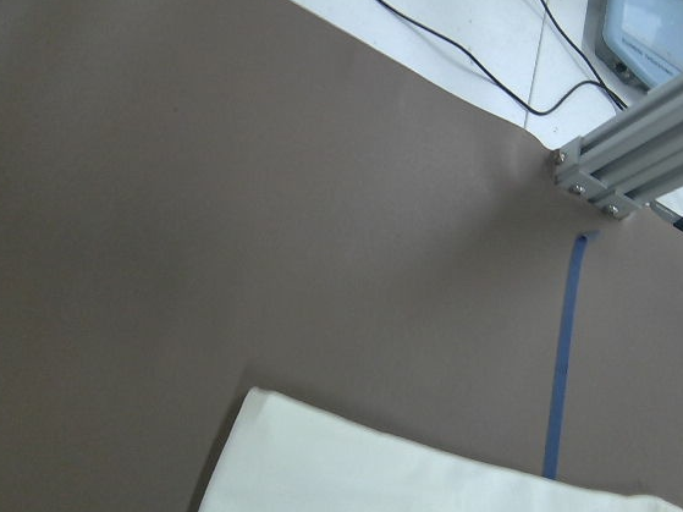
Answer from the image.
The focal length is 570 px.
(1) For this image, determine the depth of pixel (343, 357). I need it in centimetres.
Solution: 30.4
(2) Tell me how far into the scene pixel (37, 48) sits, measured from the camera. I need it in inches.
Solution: 11.5
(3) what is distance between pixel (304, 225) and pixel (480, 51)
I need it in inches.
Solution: 14.9
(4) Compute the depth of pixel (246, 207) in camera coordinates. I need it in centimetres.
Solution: 31.0
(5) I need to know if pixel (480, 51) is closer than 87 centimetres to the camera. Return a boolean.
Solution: True
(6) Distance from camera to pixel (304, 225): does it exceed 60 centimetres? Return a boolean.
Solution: False
